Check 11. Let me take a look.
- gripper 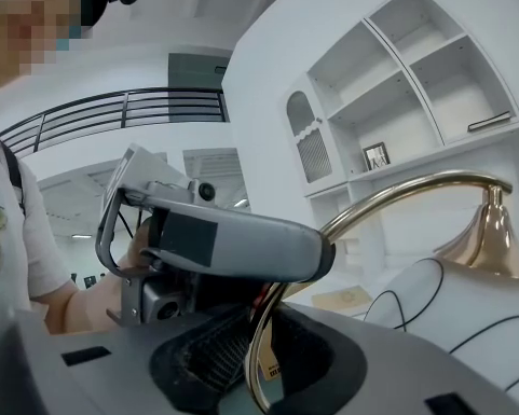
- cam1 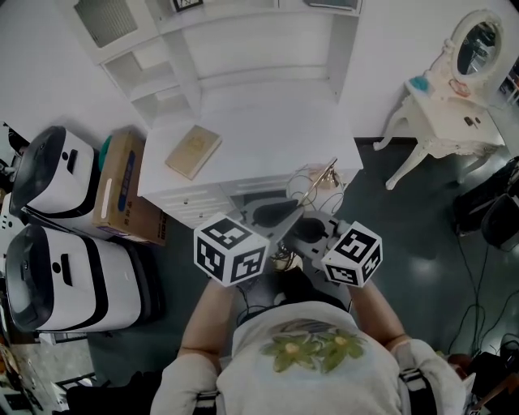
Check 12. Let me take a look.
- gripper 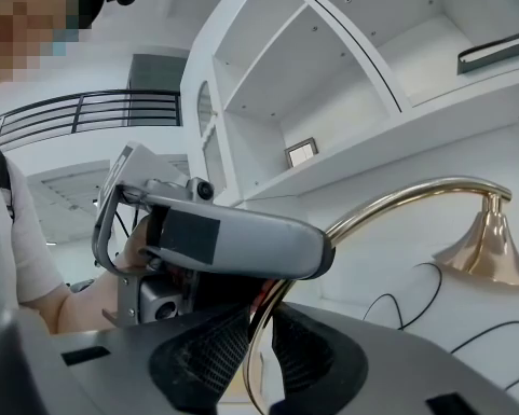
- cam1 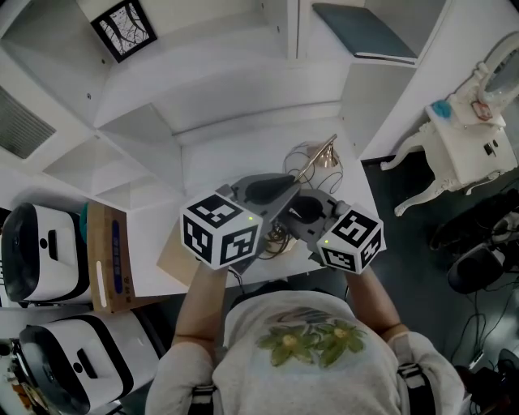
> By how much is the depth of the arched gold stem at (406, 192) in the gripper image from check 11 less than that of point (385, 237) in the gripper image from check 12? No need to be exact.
310 millimeters
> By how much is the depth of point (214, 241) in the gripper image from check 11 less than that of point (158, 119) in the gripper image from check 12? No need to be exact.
2130 millimeters
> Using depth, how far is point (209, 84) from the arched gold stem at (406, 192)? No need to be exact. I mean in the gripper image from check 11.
~3712 millimeters
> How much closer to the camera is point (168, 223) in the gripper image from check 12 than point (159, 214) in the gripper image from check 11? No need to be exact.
21 millimeters
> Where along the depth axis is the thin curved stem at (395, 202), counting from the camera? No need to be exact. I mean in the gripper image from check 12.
~68 millimeters
